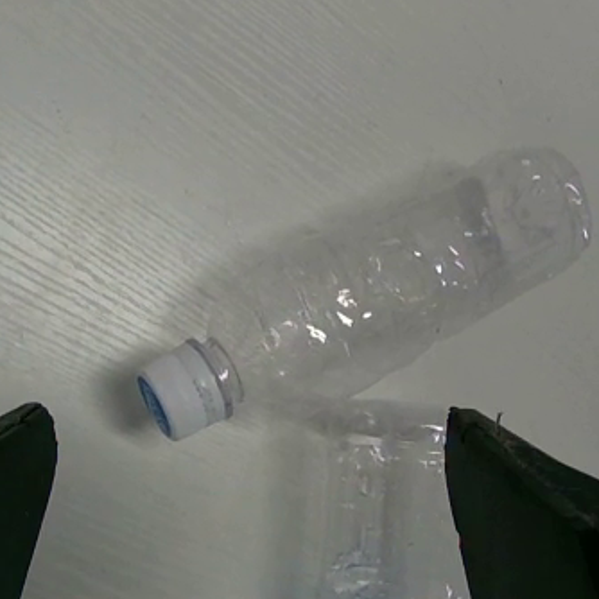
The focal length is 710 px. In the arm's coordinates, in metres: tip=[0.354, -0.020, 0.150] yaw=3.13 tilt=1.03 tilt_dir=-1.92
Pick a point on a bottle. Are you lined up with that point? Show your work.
Bottle: at (334, 311)
Going straight down, the gripper lands at: (88, 405)
Gap right in the image ~ 0.076 m
Gap up in the image ~ 0.035 m
Image right, in the arm's axes = (cos(yaw), sin(yaw)) = (cos(3.13), sin(3.13)) = (-1.000, 0.012)
Image up, in the arm's axes = (-sin(yaw), cos(yaw)) = (-0.012, -1.000)
Move = gap right * image right + gap up * image up = 0.076 * (-1.000, 0.012) + 0.035 * (-0.012, -1.000) = (-0.076, -0.034) m
New position = tip + move = (0.354, -0.020) + (-0.076, -0.034) = (0.278, -0.054) m
Distance to move = sqrt((-0.076)**2 + (-0.034)**2) = 0.083 m
Lined up (within 0.02 m)? 0.083 >= 0.02, so no
